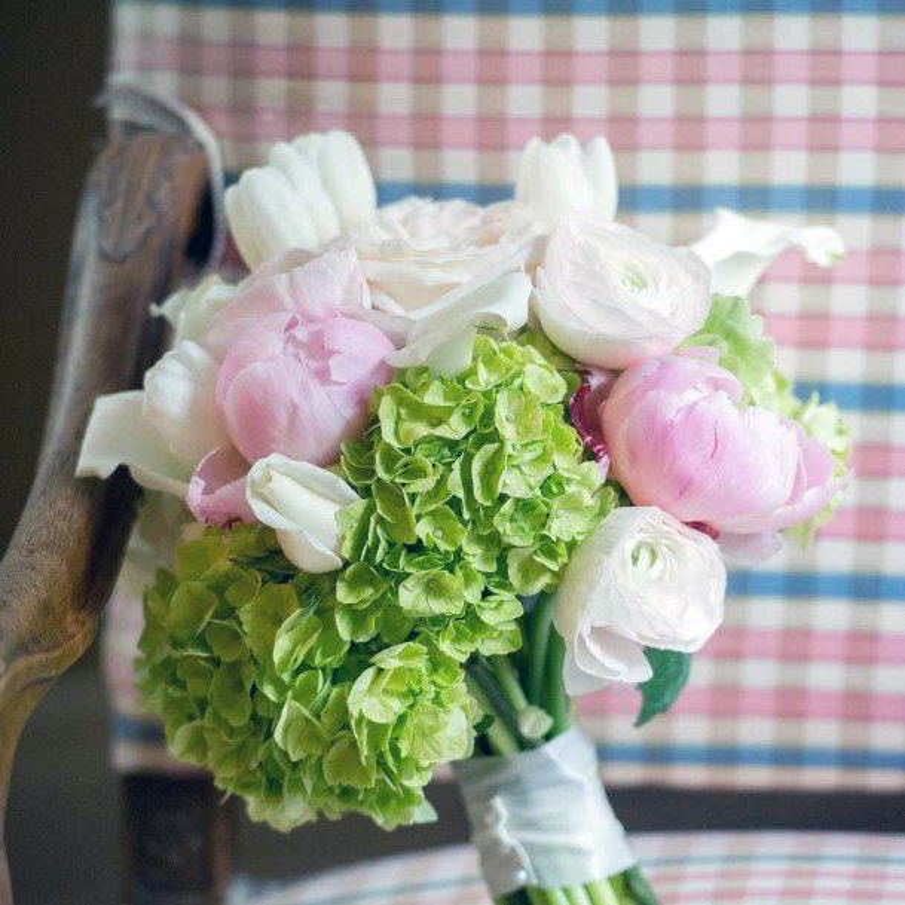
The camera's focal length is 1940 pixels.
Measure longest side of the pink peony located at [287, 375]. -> Roughly 10.5 cm.
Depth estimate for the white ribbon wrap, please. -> 75.6 cm or so.
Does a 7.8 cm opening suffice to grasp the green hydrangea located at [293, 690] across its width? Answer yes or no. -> No
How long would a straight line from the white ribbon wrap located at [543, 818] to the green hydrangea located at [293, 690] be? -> Close to 14.3 cm.
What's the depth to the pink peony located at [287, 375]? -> 65.9 cm.
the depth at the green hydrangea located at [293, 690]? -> 66.2 cm, roughly.
